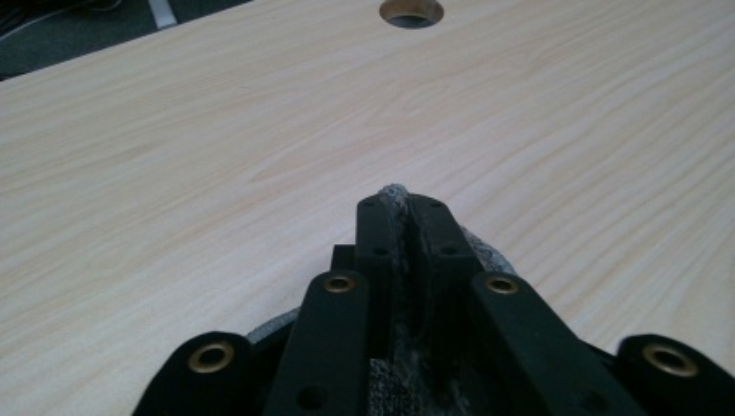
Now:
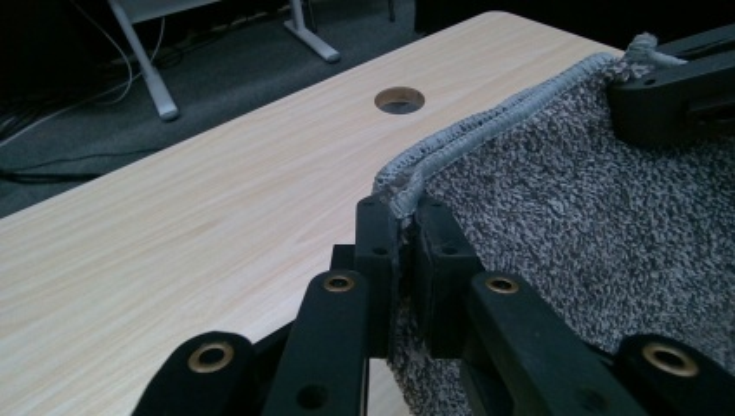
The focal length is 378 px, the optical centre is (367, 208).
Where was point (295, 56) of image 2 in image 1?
out of view
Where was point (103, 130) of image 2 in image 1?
[96, 40]
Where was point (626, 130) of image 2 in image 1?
moved
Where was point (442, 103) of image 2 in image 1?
[466, 19]
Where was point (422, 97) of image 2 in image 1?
[440, 11]
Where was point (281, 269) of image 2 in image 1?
[225, 214]
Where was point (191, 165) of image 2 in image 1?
[136, 71]
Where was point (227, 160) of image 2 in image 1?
[182, 68]
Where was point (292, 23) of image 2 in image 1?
out of view
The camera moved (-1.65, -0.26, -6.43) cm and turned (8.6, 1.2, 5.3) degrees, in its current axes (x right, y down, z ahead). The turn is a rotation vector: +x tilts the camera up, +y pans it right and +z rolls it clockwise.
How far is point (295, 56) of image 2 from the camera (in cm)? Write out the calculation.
In image 1: out of view, so can't triangulate
Depth ~ 179.6 cm
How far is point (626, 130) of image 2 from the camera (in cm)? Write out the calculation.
In image 1: it moved, so can't triangulate
Depth ~ 10.7 cm
